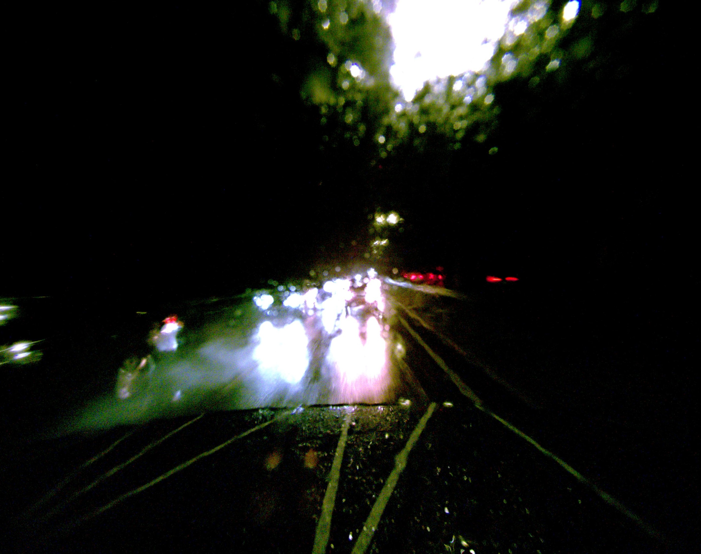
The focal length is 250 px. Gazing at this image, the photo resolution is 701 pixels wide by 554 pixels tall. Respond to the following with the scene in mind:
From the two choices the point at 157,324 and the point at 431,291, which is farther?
the point at 431,291

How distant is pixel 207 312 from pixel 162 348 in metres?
12.7

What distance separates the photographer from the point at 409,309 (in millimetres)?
10807

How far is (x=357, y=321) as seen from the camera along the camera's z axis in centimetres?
1112

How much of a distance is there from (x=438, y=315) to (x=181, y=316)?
24.3 feet

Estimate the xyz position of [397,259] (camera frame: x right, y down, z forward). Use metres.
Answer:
(4.35, -1.95, 23.30)

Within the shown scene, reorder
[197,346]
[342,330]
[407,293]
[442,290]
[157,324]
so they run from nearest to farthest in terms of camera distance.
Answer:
[157,324]
[197,346]
[342,330]
[442,290]
[407,293]

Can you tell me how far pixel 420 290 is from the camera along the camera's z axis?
1372 centimetres

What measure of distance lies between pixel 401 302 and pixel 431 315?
4.55 m

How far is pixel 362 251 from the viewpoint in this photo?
38.3 ft

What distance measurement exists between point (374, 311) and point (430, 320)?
3774mm

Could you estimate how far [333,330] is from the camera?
25.5 feet

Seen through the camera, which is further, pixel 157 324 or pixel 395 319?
pixel 395 319

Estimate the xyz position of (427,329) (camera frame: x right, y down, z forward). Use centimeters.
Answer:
(215, 140, 703)

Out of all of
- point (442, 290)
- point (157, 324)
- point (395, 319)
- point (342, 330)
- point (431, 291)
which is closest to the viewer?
point (157, 324)

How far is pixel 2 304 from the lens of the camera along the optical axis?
34.8ft

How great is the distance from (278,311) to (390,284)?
72.9ft

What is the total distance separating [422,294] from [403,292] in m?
5.35

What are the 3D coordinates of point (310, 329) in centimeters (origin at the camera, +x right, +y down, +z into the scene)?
(-134, 162, 806)

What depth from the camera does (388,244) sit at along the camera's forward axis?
3888cm

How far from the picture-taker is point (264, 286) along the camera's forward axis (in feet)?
98.8

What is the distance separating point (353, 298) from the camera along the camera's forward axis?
11709 mm

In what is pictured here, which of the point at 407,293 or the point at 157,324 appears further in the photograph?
the point at 407,293
